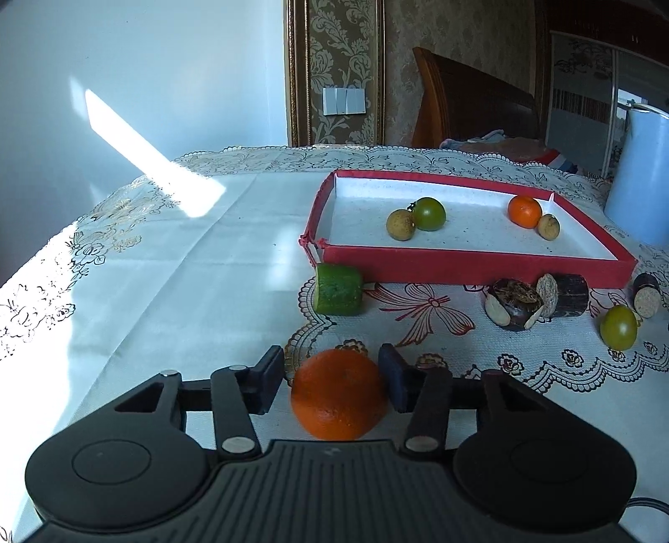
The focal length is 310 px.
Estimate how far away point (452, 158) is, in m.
0.580
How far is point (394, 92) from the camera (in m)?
1.070
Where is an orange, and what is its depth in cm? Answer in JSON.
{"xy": [338, 393], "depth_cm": 11.4}
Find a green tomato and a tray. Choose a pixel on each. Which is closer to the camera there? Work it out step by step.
Green tomato: at (428, 211), depth ≈ 29.0 cm
Tray: at (454, 261), depth ≈ 21.0 cm
Comparison: 21.0 < 29.0
Answer: tray
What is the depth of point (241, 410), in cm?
7.6
